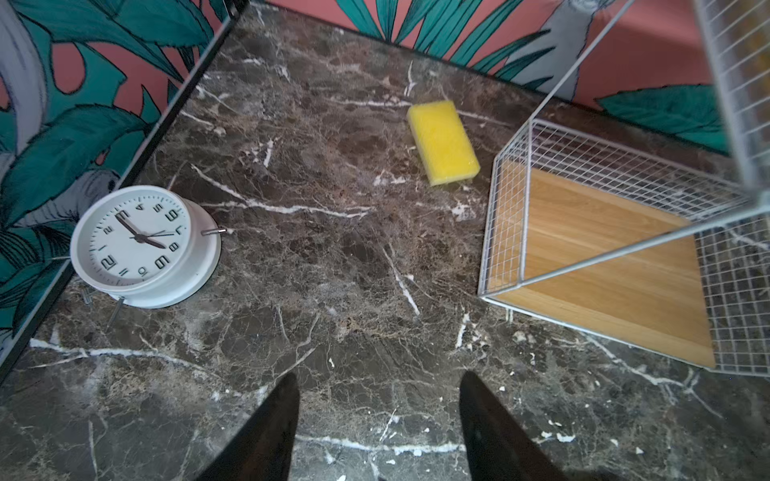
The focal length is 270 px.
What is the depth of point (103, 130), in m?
0.329
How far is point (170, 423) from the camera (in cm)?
25.4
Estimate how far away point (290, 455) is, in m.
0.087
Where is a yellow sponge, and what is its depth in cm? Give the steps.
Location: (444, 144)
Edges: (428, 102), (457, 181)
Span in the image = sqrt((457 - 428)^2 + (181 - 102)^2) = 84 px
Actual span ≈ 11.8 cm
Depth = focal length * actual span / span in the image = 270 * 11.8 / 84 = 37.9 cm
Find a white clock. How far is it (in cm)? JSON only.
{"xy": [140, 245], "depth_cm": 26.1}
